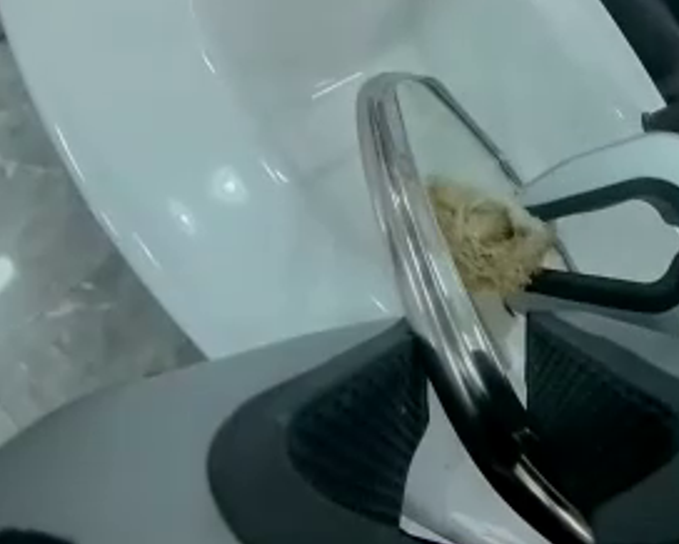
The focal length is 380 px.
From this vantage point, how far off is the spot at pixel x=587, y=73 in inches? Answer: 8.6
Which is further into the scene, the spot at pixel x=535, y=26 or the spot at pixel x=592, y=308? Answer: spot at pixel x=535, y=26
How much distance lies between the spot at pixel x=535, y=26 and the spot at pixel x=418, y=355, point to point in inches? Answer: 10.2
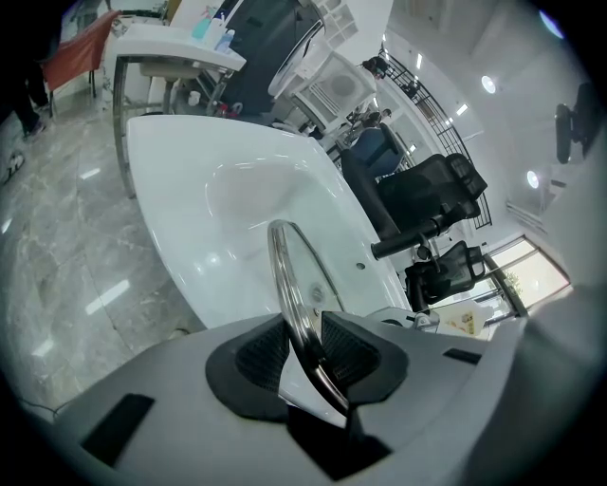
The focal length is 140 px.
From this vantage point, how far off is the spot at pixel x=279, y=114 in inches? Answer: 48.6
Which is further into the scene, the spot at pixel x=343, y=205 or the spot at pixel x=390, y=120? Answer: spot at pixel x=390, y=120
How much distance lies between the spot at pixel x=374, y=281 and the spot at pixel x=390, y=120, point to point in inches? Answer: 235.9
